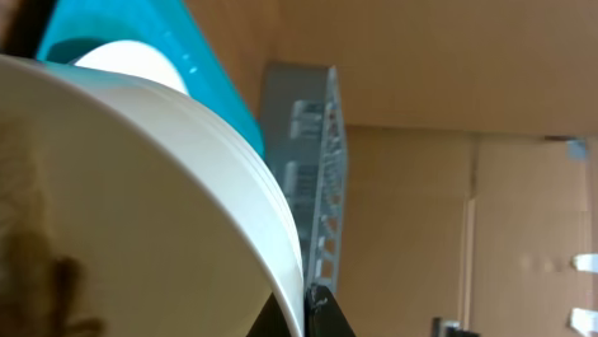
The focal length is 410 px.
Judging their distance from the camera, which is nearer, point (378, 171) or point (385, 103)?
point (385, 103)

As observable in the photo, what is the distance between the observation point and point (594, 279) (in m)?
1.058

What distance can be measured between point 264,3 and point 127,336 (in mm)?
534

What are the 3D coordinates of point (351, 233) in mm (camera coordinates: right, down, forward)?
(152, 188, 1209)

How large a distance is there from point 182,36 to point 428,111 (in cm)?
85.2

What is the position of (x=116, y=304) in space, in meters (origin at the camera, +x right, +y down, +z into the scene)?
(-0.058, 0.043, 0.132)

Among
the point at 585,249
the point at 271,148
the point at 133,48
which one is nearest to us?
the point at 133,48

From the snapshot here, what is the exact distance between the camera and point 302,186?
0.582 metres

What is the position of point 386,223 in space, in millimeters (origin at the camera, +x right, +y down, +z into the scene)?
(252, 157, 1193)

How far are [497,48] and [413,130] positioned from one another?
1.669 feet

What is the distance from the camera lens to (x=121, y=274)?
13.1cm

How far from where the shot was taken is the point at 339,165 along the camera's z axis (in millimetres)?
1010

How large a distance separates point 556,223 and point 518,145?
0.231 metres

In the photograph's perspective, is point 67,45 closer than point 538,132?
Yes

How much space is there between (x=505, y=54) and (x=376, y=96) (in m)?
0.324

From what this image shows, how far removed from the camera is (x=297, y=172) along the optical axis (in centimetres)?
58.7

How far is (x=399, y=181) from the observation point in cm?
121.1

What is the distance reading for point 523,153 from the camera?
45.65 inches

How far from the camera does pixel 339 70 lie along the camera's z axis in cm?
89.6

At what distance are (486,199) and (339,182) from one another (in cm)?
44.1

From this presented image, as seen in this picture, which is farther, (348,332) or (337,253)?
(337,253)

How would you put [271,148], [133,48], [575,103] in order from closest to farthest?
[133,48]
[271,148]
[575,103]

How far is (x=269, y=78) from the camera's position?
624 millimetres
